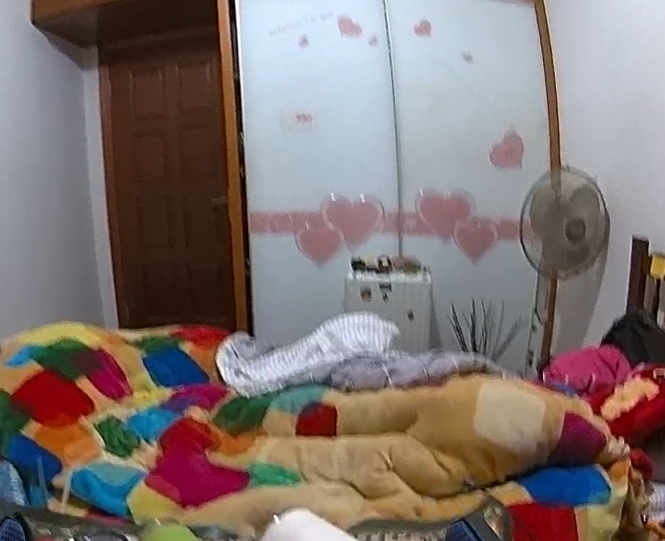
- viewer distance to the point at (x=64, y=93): 2.5 m
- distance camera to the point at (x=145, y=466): 0.8 m
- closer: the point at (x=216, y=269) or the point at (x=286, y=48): The point at (x=286, y=48)
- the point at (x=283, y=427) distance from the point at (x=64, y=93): 2.6 m
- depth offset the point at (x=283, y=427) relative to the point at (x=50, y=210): -1.5 m
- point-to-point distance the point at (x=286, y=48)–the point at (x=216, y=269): 1.4 m
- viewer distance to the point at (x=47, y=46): 2.3 m
